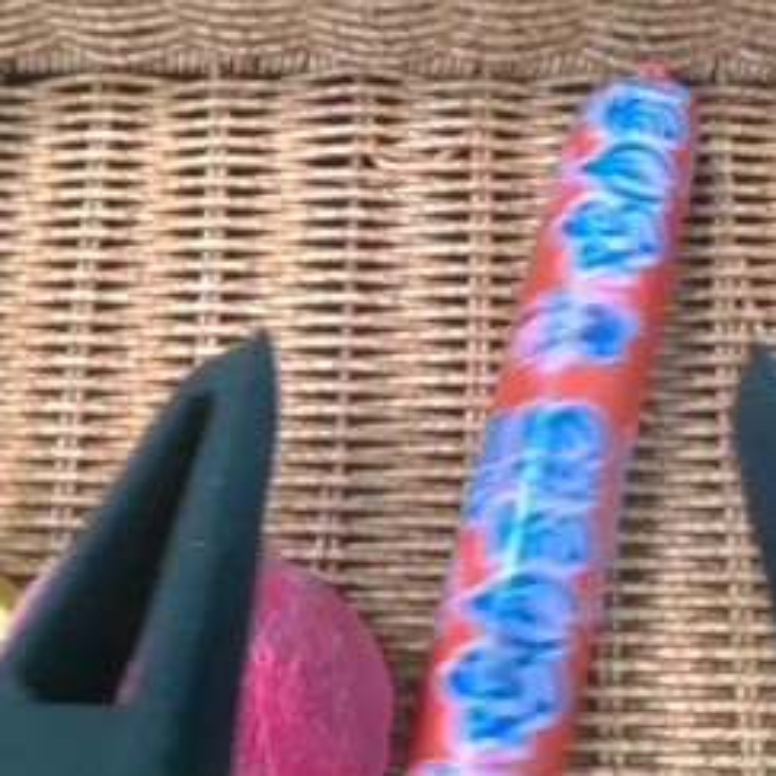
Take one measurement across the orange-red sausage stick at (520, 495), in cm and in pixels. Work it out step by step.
Actual size ≈ 3.0 cm
Edge pixels: (467, 484), (617, 515)
Size in the image = √((617 − 467)² + (515 − 484)²) = 153 px
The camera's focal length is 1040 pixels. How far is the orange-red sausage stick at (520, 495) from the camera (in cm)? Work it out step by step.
Distance = focal length × actual size / size in the image = 1040 × 3.0 / 153 = 20.4 cm
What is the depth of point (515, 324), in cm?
21.9
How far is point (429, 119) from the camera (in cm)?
24.7
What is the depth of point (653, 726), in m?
0.212
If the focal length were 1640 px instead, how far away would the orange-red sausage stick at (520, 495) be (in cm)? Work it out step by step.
Distance = focal length × actual size / size in the image = 1640 × 3.0 / 153 = 32.2 cm
